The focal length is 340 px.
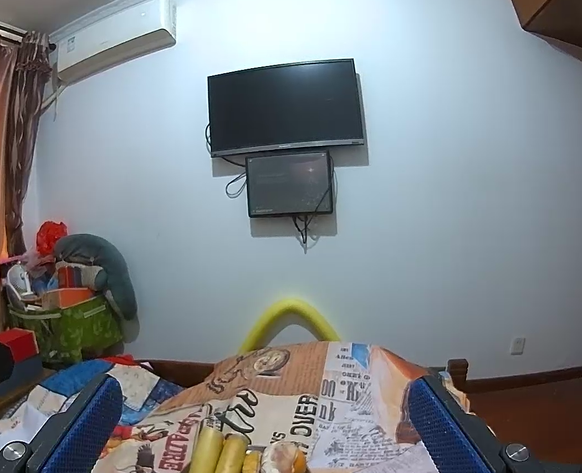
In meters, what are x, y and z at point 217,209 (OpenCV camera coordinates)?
(-0.370, -0.138, 1.704)

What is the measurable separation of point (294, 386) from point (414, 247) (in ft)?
3.576

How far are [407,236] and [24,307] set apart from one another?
2.031 metres

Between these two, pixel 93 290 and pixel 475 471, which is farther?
pixel 93 290

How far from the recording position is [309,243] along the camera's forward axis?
1.650 metres

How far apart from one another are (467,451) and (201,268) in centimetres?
174.5

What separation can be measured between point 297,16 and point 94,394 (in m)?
1.943

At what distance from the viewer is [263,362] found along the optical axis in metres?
0.825

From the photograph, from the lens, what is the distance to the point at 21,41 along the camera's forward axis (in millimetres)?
1513

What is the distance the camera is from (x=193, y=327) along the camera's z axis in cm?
175.8

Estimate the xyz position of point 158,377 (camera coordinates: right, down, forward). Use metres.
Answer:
(-0.468, 0.494, 1.077)

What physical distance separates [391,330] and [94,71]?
2.339 metres

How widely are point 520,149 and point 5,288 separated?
2.934 metres

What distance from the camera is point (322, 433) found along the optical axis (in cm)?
55.9

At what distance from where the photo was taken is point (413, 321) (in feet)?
5.254

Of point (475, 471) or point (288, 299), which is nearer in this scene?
point (475, 471)

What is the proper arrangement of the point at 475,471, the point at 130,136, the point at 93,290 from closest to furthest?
the point at 475,471
the point at 93,290
the point at 130,136

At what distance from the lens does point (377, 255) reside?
5.274 feet

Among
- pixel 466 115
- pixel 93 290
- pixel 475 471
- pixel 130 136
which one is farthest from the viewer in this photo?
pixel 130 136

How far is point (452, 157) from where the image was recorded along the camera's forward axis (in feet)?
4.993

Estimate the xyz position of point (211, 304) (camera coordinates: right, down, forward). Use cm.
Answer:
(-41.5, 35.0, 173.5)

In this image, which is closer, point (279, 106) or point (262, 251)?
point (279, 106)

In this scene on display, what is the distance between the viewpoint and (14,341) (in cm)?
88.4
